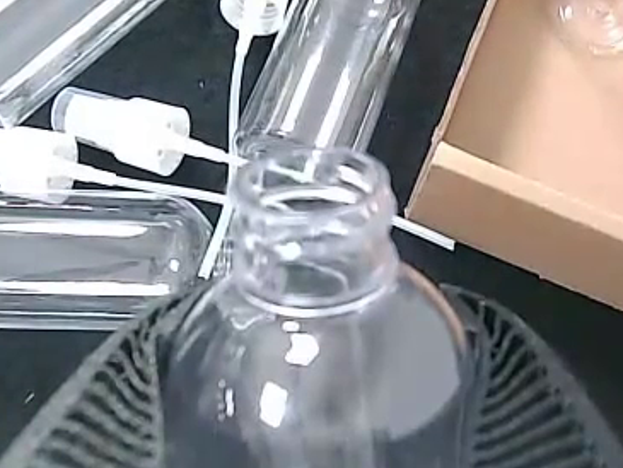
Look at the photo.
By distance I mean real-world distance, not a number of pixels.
The point at <523, 16> and the point at <55, 96> are 18 centimetres apart.
The estimated depth of the point at <118, 275> from the camera is 25 centimetres.
Measured from the camera, the point at <17, 345> is 25 centimetres away.
